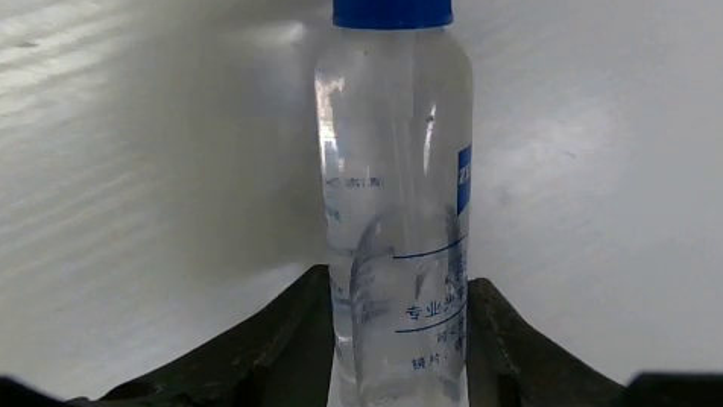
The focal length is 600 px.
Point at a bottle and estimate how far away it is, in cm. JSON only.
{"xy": [395, 100], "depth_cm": 10.8}
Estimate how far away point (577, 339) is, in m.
0.20
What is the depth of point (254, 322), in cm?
10.6
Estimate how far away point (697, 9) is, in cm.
17.3
